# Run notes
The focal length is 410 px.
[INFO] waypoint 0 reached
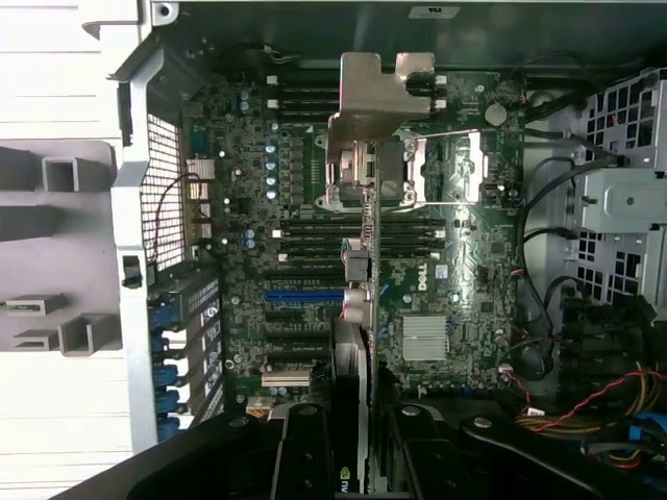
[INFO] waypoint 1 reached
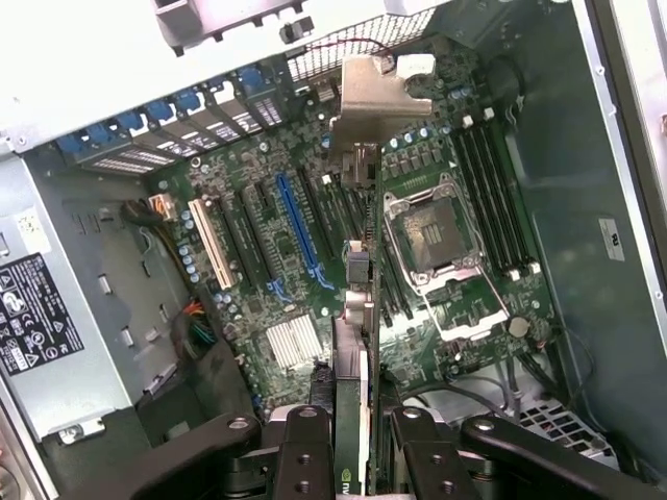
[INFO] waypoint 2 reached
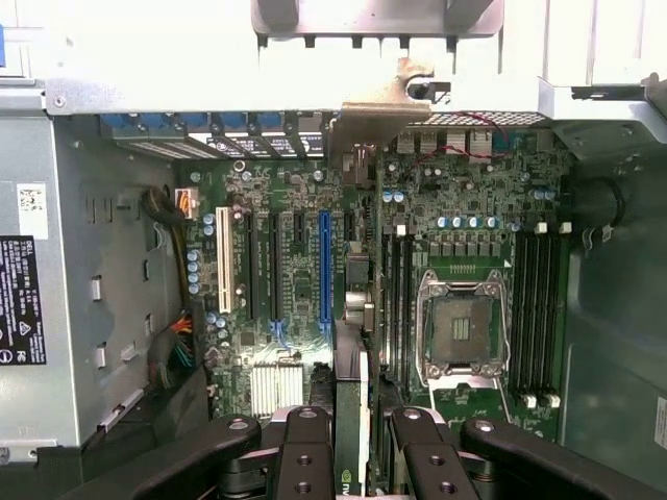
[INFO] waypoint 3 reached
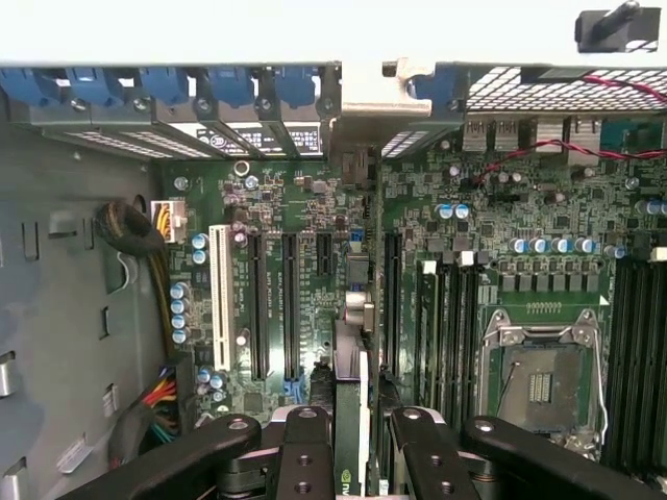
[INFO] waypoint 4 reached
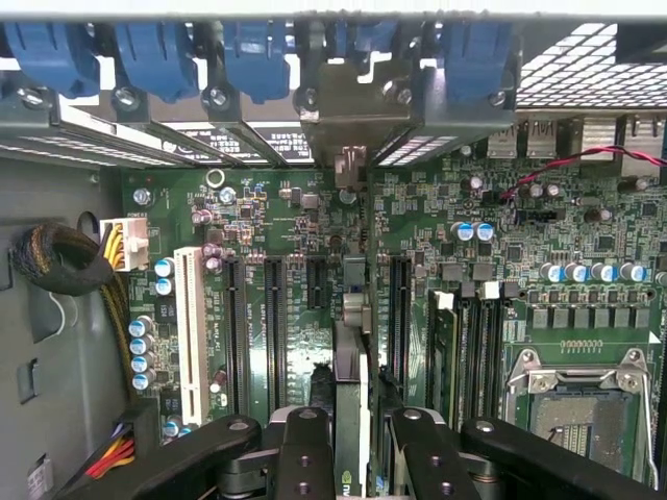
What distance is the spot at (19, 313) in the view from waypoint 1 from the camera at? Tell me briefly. Approximately 244 millimetres.
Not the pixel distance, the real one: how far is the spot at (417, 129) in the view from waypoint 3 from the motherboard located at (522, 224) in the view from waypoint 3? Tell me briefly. Roughly 133 millimetres.
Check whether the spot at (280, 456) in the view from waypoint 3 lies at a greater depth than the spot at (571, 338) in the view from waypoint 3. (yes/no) no
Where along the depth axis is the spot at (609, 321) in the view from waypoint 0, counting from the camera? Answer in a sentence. Its depth is about 314 millimetres.
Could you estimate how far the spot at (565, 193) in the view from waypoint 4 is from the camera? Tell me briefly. Close to 199 millimetres.
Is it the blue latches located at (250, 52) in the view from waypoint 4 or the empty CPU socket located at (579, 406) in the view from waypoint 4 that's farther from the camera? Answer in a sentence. The empty CPU socket, it's more distant.
